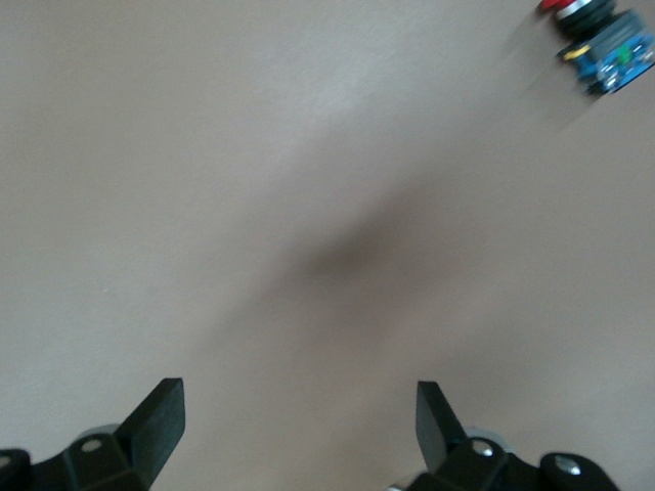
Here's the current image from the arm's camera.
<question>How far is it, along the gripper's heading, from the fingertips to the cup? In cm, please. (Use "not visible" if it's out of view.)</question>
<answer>not visible</answer>
